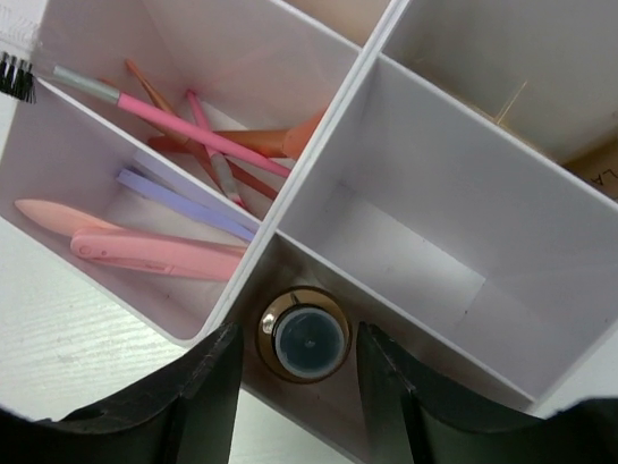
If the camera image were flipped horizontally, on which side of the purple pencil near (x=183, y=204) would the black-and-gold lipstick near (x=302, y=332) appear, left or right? left
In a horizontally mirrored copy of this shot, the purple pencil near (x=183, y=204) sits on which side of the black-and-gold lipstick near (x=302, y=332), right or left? right
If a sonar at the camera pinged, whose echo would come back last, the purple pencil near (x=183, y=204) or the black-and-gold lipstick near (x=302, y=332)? the purple pencil
